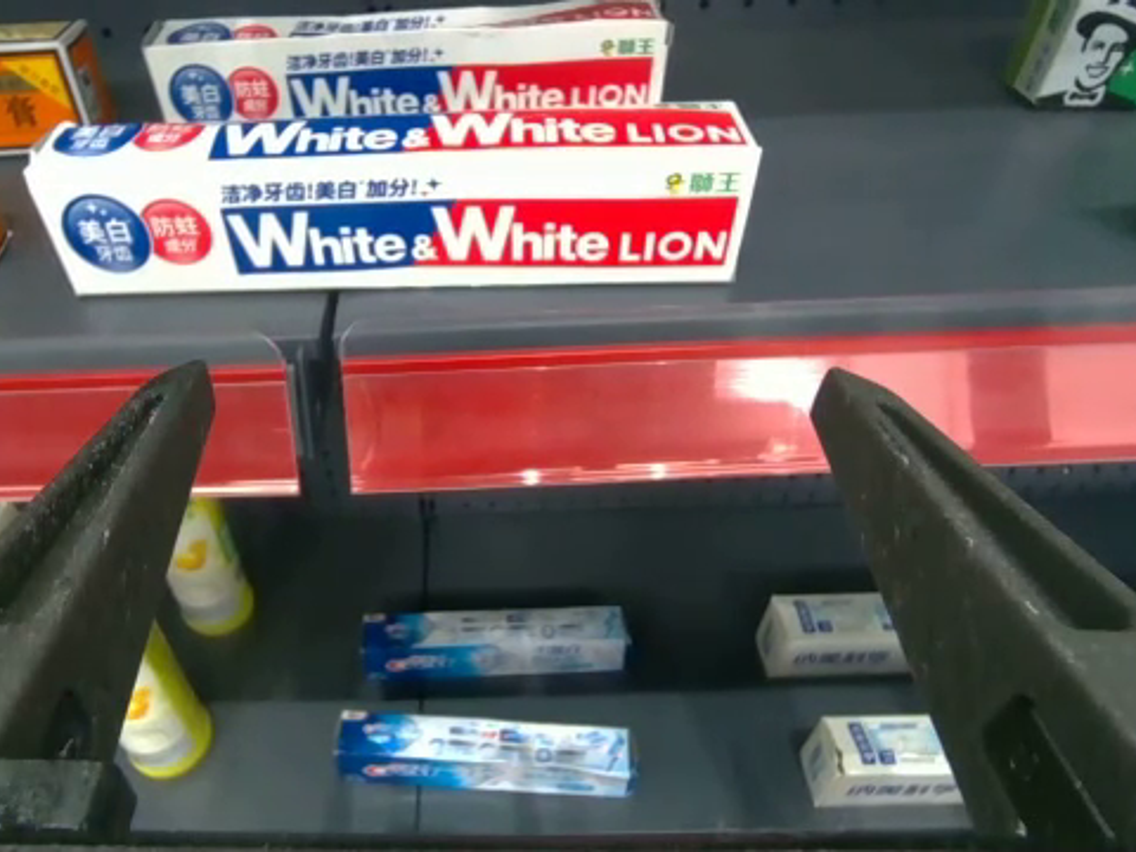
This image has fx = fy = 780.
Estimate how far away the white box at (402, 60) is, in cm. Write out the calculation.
Actual size ≈ 20.6 cm
Edge pixels: (150, 70), (666, 50)
Size in the image = √((666 − 150)² + (70 − 50)²) = 516 px
Depth = focal length × actual size ÷ size in the image = 780 × 20.6 ÷ 516 = 31.1 cm
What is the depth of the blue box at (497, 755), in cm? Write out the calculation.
Actual size ≈ 20.3 cm
Edge pixels: (337, 745), (632, 765)
Size in the image = √((632 − 337)² + (765 − 745)²) = 296 px
Depth = focal length × actual size ÷ size in the image = 780 × 20.3 ÷ 296 = 53.5 cm
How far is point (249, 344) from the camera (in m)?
0.224
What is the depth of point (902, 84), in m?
0.352
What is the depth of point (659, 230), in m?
0.227
